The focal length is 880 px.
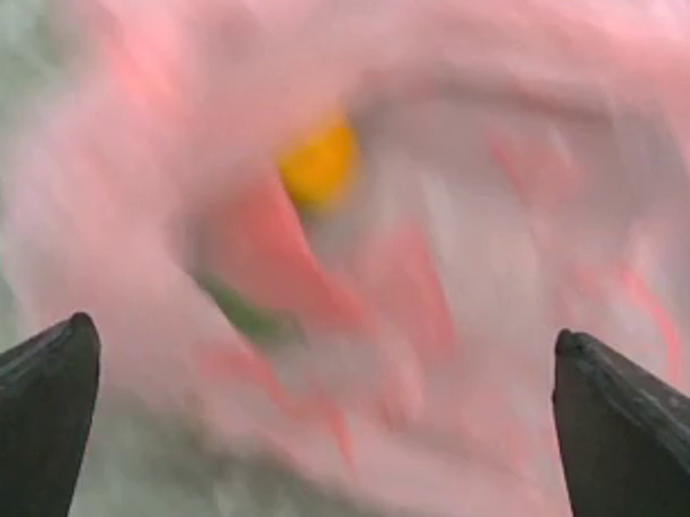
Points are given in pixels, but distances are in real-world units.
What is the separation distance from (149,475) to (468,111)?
229 millimetres

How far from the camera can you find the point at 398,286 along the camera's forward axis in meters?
0.392

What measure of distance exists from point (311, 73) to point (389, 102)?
12.8 centimetres

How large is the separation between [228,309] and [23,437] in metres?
0.195

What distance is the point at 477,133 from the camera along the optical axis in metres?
0.437

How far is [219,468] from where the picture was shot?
34.8 centimetres

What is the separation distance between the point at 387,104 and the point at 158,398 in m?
0.174

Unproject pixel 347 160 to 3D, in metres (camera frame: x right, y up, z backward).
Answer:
(0.001, 0.038, -0.344)

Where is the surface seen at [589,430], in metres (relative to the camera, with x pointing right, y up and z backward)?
(0.036, -0.025, -0.127)

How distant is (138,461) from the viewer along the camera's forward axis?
33.6cm

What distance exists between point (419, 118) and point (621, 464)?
32.7 centimetres

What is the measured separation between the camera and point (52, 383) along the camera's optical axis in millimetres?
129

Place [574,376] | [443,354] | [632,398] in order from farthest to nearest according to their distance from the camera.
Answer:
[443,354] → [574,376] → [632,398]

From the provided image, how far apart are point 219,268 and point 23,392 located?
19.0cm

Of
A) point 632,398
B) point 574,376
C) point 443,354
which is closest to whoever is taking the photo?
point 632,398

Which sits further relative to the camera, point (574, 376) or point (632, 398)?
point (574, 376)

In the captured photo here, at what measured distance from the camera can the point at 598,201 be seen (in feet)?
1.419

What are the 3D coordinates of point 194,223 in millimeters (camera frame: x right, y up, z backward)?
(-51, 12, -297)

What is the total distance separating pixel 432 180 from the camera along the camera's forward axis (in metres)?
0.420

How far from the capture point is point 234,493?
34.9 centimetres

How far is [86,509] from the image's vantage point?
0.324m

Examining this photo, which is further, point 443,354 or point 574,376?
point 443,354
